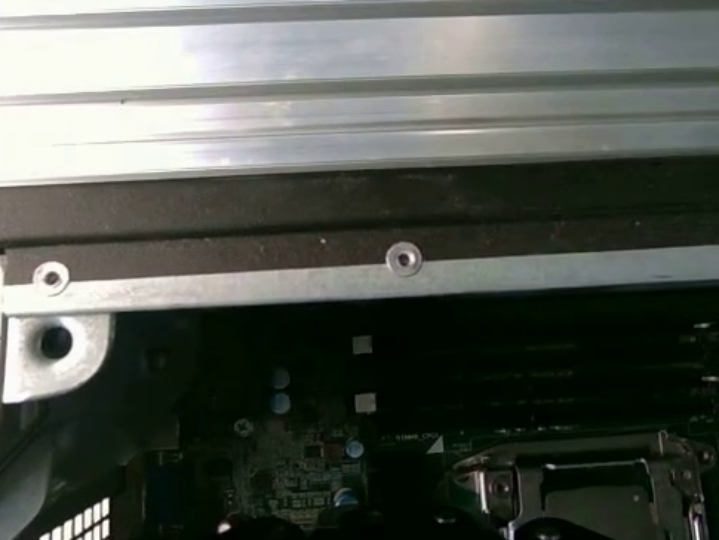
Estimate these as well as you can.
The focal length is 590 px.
Of the spot at (177, 285) and the cover near (501, 493), the camera is farther from the cover near (501, 493).
Along the camera's viewing axis, the spot at (718, 324) is 223 mm out.
Taking depth into account, the spot at (21, 165) and the cover near (501, 493) are 246 mm apart.
The depth at the spot at (494, 396) is 226 mm.
